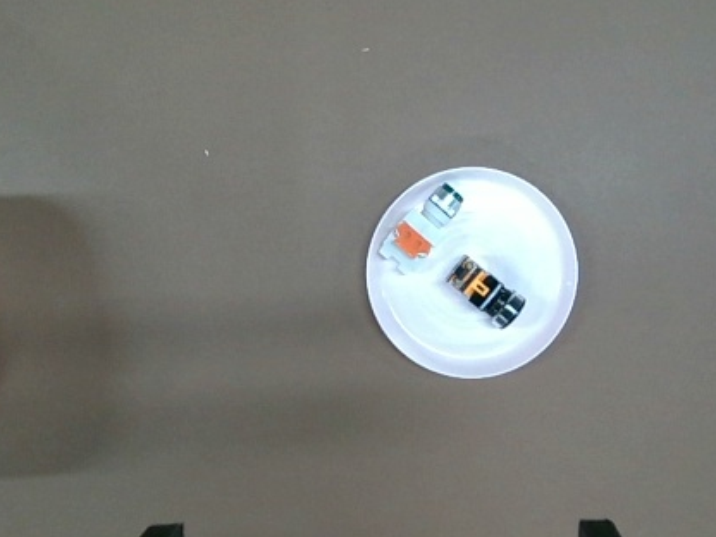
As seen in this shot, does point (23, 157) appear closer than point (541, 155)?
No

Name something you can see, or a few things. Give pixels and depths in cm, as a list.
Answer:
- orange switch [484, 291]: 55.6 cm
- pink plate [536, 246]: 58.0 cm

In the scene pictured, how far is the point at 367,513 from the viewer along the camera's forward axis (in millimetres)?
610

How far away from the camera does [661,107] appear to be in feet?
1.855

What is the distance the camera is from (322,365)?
60.9 centimetres

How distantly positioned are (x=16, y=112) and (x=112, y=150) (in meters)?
0.092

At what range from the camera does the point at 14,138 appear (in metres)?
0.627

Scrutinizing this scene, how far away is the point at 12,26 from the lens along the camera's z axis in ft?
2.041

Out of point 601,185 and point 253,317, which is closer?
point 601,185

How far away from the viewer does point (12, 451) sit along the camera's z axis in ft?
2.108

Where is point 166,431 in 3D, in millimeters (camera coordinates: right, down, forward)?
(-175, 150, 626)

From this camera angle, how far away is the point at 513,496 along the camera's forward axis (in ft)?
1.953

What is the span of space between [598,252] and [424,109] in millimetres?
200

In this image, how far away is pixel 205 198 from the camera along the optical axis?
61.2cm

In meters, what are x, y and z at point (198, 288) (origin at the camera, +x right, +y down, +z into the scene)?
(-0.142, 0.018, 0.617)

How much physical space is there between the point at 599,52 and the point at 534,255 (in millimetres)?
186

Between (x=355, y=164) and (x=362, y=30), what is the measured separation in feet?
0.382
